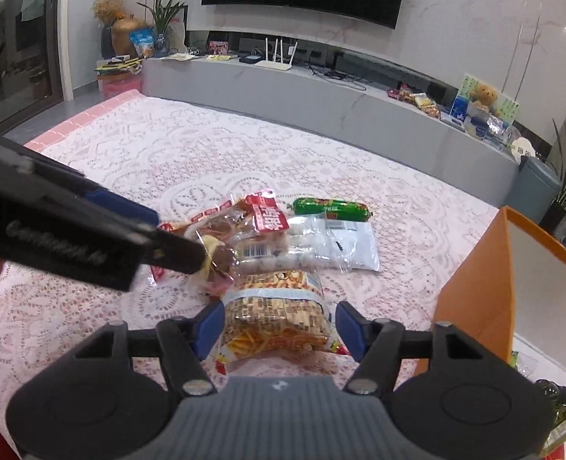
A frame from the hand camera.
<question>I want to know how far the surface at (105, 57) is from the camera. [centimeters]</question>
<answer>About 174.5 centimeters.</answer>
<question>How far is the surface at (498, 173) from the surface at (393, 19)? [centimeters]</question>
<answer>About 96.3 centimeters.</answer>
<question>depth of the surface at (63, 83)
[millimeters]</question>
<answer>About 1716 millimeters.</answer>
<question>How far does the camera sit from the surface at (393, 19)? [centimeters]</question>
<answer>About 106.5 centimeters.</answer>
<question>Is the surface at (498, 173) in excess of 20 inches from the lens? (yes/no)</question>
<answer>Yes.</answer>
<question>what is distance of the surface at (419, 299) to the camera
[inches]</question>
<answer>About 9.5 inches.</answer>
